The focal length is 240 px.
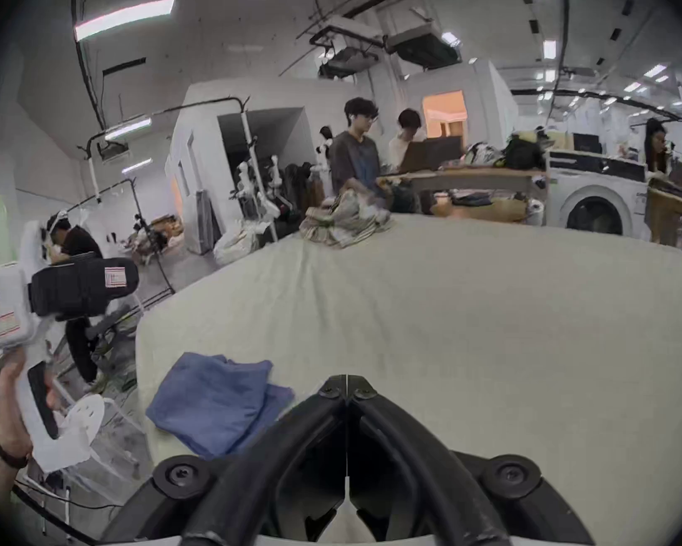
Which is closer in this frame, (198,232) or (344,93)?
(198,232)

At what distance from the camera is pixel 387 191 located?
164.5cm

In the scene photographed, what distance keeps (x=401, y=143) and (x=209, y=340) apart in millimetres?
2092

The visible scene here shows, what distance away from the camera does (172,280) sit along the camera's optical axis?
3315 millimetres

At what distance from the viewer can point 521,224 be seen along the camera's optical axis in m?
0.71

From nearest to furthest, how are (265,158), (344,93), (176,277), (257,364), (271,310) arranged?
1. (257,364)
2. (271,310)
3. (265,158)
4. (176,277)
5. (344,93)

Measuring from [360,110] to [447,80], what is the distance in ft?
16.27

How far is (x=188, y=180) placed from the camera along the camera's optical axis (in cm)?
424.3

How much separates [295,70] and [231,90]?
2.25m

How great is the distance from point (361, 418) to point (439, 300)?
392mm

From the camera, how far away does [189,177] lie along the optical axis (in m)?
4.16

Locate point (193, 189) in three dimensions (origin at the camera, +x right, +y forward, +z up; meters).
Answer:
(-3.165, 4.254, 1.792)

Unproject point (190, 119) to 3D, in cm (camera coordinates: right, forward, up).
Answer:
(-277.8, 318.6, 281.5)

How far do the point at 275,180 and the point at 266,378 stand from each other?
320.4 centimetres

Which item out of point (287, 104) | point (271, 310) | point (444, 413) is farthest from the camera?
point (287, 104)

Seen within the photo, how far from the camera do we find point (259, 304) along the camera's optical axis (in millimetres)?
553

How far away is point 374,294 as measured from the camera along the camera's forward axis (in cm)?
49.3

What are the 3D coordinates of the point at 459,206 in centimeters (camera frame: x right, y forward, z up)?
(91.0, 163.5, 51.6)

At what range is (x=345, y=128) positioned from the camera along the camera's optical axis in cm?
486.6

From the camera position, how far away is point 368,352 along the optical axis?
34.8 centimetres

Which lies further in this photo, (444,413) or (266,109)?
(266,109)

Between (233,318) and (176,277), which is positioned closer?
(233,318)

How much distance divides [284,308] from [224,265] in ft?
10.27
